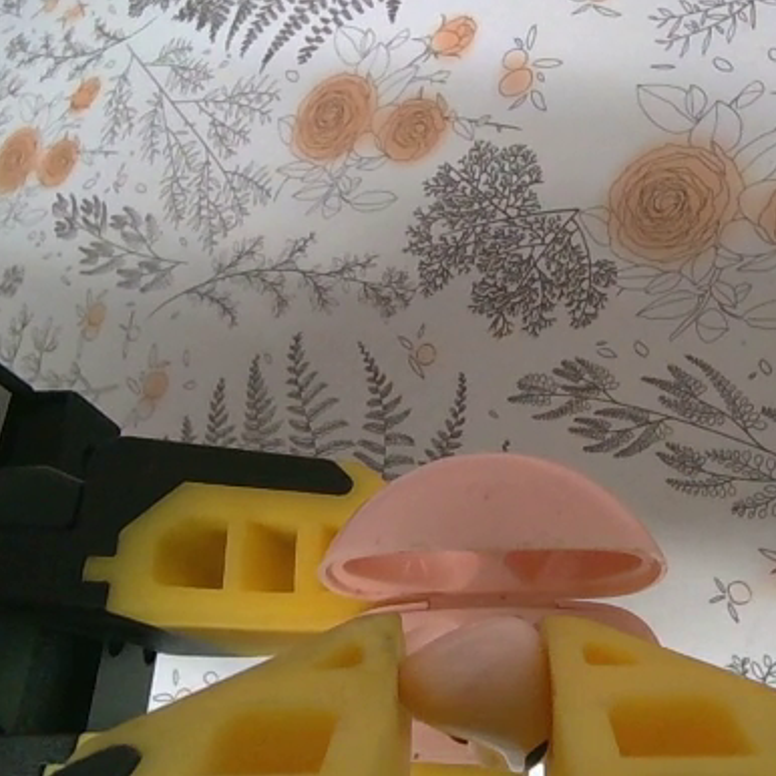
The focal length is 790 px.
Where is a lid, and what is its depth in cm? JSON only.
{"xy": [501, 527], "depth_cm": 10.2}
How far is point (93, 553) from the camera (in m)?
0.110
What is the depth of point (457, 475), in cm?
10.7
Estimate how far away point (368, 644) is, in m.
0.083
